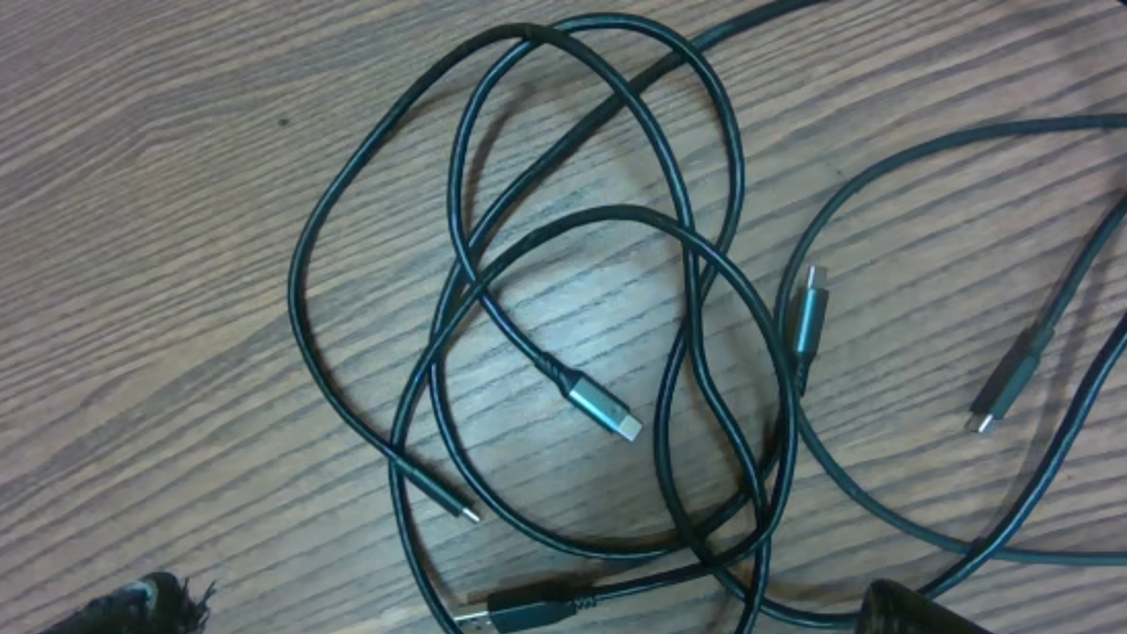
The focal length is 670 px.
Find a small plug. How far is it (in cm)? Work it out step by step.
Location: (1019, 363)
Edge pixels: (974, 432), (1040, 332)
Size in the image = sqrt((1040 - 974)^2 + (432 - 332)^2) = 120 px
Real size ≈ 3.9 cm
Distance from the camera = focal length * real size / size in the image = 670 * 3.9 / 120 = 21.8 cm
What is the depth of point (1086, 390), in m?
0.20
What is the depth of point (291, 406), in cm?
25.1
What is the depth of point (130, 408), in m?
0.26
